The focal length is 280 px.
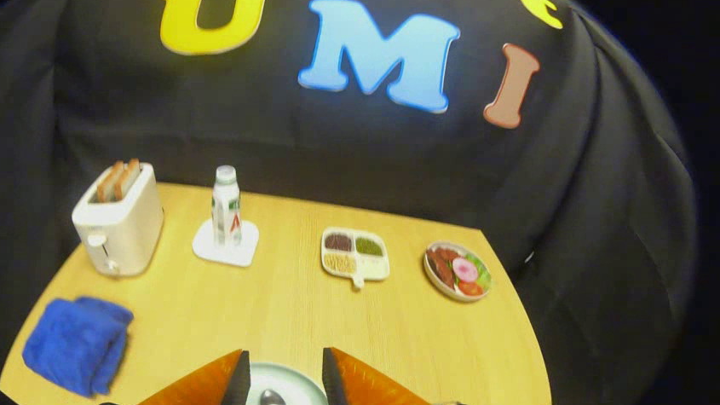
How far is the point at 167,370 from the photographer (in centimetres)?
21.1

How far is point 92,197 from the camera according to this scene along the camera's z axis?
10.27 inches

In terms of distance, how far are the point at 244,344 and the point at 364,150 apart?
479mm

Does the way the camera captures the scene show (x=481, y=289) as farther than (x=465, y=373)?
Yes

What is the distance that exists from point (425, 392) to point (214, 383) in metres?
0.356

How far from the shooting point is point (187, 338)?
10.45 inches

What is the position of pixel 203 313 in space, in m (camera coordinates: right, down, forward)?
(-0.215, 0.178, 0.310)

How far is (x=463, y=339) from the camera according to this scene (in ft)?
1.328

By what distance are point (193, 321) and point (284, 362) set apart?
0.471 ft

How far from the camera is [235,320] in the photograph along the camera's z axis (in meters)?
0.319

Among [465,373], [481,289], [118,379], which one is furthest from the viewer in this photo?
[481,289]

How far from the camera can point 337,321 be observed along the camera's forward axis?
0.375 meters

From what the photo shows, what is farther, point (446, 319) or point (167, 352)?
point (446, 319)

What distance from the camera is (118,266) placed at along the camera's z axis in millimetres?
282

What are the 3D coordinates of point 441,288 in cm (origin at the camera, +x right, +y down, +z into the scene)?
(16.4, 17.9, 48.7)

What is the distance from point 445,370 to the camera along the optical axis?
0.345 m

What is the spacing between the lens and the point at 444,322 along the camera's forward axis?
426mm

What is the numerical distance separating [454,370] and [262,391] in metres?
0.299

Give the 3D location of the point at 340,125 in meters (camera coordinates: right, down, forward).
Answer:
(-0.033, -0.180, 0.543)

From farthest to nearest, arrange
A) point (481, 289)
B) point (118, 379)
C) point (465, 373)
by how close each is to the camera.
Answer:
point (481, 289), point (465, 373), point (118, 379)

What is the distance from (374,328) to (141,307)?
1.181ft

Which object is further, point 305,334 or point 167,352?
point 305,334

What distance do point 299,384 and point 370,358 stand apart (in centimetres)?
11.3
